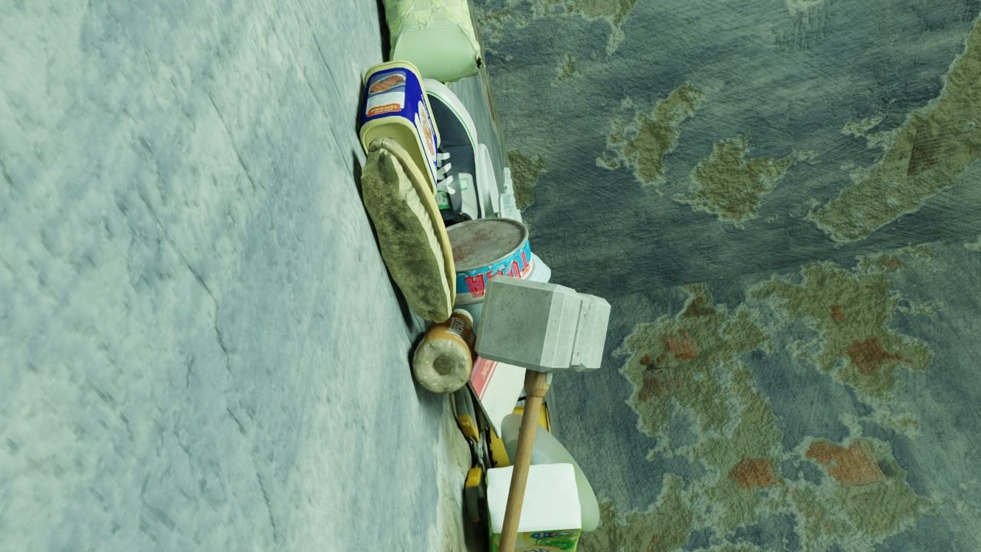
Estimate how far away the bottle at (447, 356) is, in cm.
75.4
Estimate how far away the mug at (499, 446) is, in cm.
109.1
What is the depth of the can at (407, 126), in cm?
69.9
